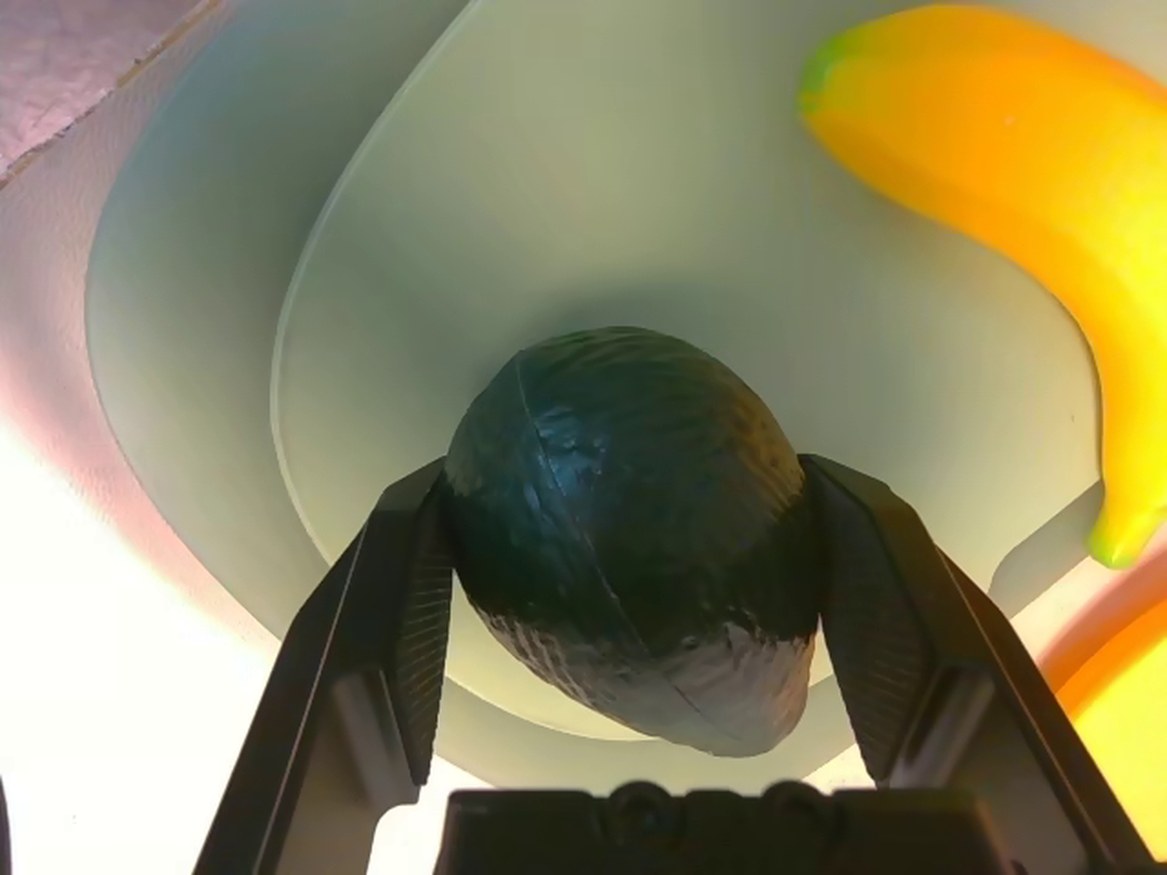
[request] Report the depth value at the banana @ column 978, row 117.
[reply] The camera is separated from the banana @ column 978, row 117 by 12.0 cm.
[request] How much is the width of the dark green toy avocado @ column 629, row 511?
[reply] The span of the dark green toy avocado @ column 629, row 511 from edge to edge is 5.3 cm.
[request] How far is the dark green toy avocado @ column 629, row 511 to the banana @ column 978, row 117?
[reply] The vector from the dark green toy avocado @ column 629, row 511 to the banana @ column 978, row 117 has a length of 9.2 cm.
